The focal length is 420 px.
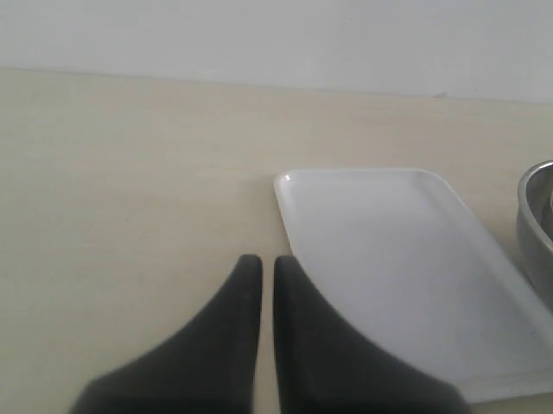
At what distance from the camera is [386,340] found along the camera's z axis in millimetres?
293

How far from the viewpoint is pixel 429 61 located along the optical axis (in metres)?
0.66

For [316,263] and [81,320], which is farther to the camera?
[316,263]

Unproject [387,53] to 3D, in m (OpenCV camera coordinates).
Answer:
(0.170, -0.203, 0.645)

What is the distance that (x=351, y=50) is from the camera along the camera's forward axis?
634mm

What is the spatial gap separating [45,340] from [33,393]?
0.04m

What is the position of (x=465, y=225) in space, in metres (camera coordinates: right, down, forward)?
(0.181, 0.036, 0.408)

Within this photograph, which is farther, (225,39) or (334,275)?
(225,39)

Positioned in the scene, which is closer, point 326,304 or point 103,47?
point 326,304

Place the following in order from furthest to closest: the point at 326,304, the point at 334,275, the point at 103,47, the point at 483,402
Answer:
the point at 103,47, the point at 334,275, the point at 483,402, the point at 326,304

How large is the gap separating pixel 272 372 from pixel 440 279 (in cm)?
16.1

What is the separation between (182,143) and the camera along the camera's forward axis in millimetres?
493

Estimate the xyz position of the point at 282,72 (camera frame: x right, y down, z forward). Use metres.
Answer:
(0.011, -0.176, 0.644)

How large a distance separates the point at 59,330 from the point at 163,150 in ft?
0.79

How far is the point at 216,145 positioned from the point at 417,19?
0.36 m

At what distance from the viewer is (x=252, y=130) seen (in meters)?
0.54

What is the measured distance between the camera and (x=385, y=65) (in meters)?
0.66

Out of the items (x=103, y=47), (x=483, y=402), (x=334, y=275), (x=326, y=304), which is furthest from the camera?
(x=103, y=47)

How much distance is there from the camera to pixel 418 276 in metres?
0.35

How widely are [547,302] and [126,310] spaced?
308mm

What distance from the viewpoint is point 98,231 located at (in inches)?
14.08

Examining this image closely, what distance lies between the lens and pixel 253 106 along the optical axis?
1.967 feet

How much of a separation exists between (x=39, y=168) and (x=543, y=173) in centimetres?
45.3
